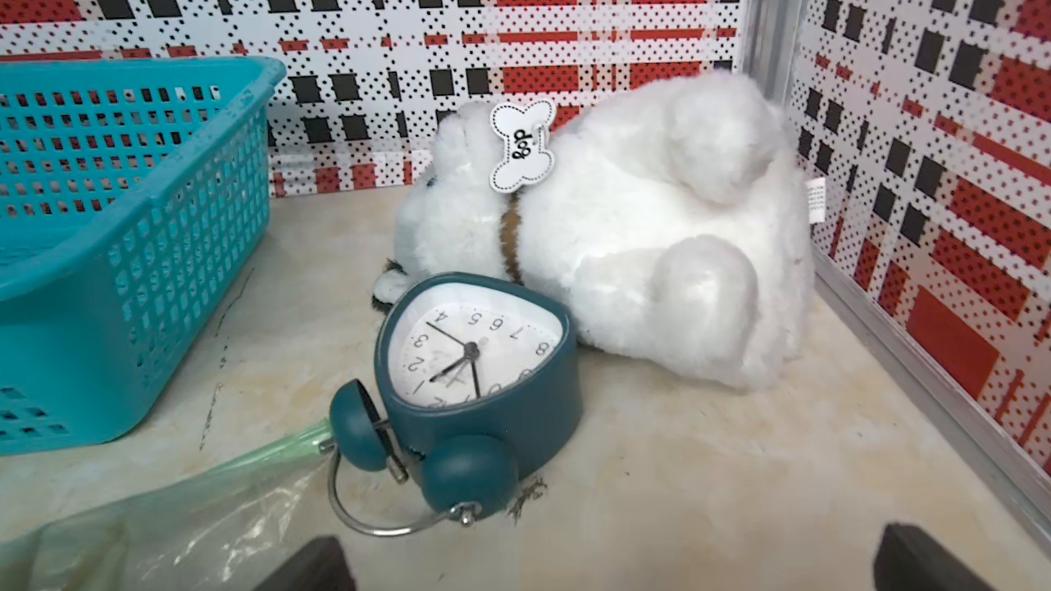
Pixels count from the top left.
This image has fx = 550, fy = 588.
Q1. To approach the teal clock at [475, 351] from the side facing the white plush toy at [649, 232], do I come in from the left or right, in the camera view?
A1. right

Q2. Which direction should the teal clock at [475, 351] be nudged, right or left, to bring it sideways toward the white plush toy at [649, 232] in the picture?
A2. right

